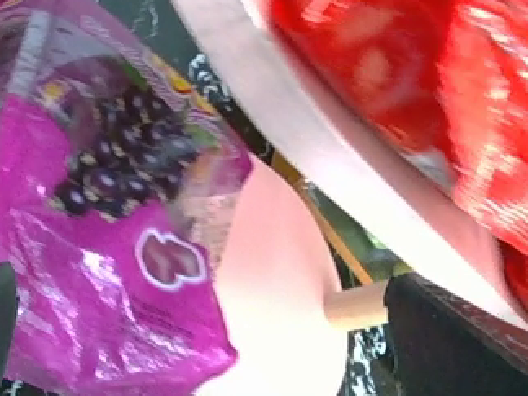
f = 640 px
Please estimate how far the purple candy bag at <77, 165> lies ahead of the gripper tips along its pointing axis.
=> 0.071 m.
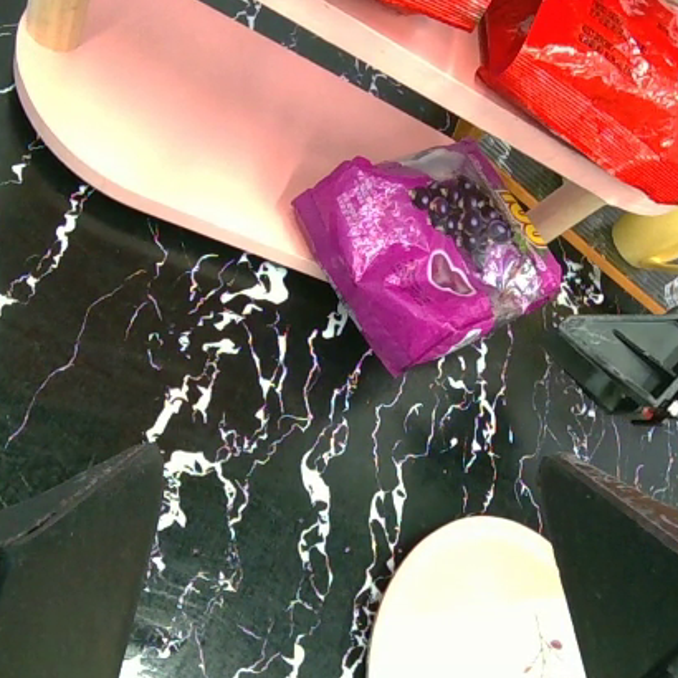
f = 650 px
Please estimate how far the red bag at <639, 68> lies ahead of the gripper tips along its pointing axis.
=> 0.193 m.
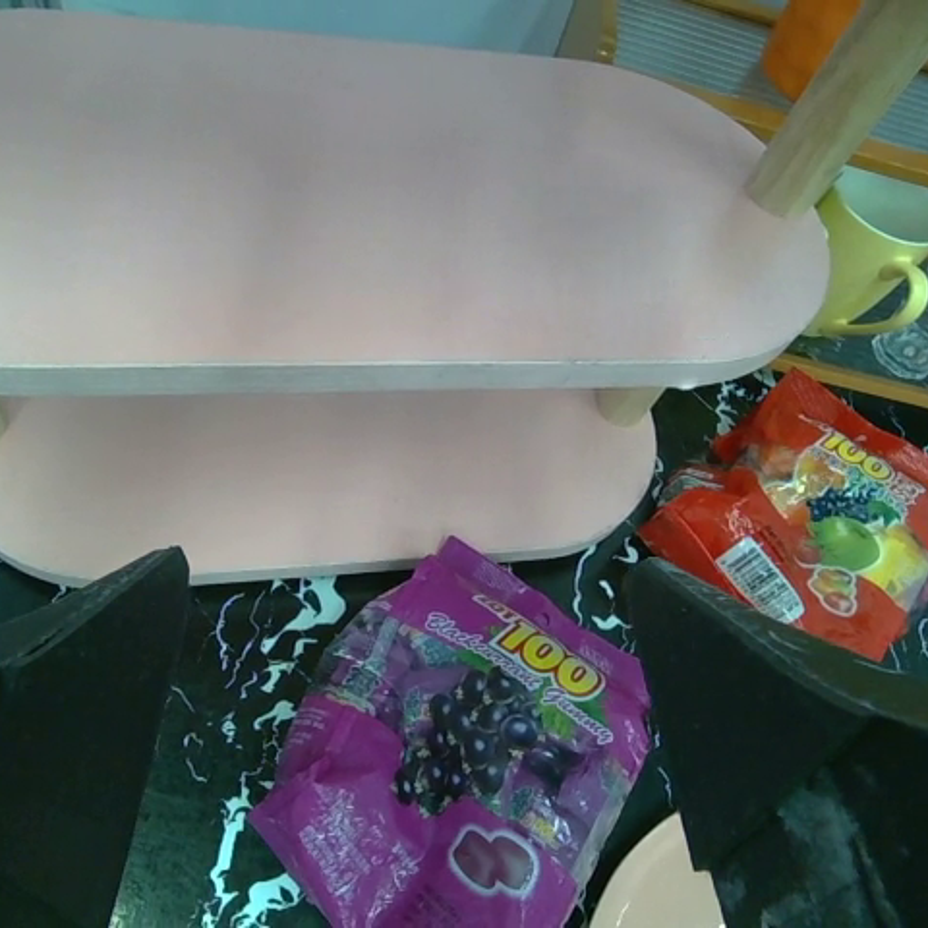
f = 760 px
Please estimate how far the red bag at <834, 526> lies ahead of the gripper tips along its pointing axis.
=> 0.172 m.
